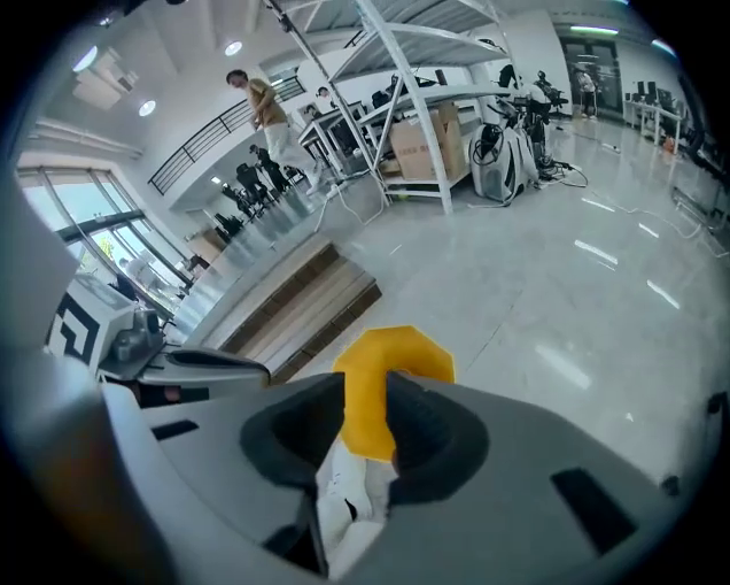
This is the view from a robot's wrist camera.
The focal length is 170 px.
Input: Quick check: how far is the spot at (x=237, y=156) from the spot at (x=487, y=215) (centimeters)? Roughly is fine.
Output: About 681 centimeters
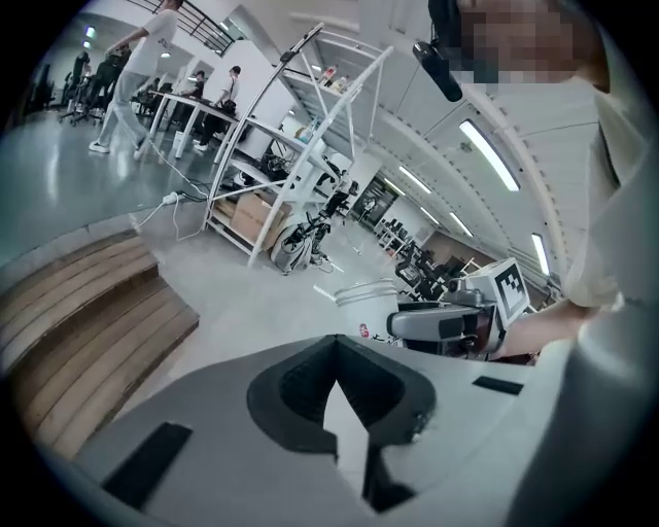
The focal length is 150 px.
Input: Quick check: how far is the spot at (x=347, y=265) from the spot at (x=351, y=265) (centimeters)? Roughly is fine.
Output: About 15 centimeters
